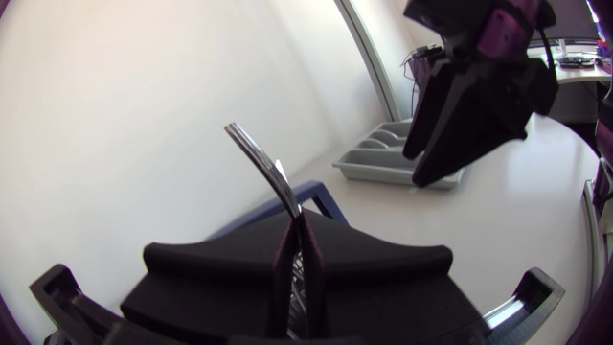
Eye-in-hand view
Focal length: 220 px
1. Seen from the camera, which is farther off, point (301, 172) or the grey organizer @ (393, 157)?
Point (301, 172)
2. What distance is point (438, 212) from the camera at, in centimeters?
About 32.2 cm
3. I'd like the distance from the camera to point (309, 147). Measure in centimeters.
About 89.9 cm
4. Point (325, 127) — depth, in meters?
About 0.952 m
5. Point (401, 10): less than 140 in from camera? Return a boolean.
True
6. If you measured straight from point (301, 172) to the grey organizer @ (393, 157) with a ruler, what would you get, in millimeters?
About 378 mm
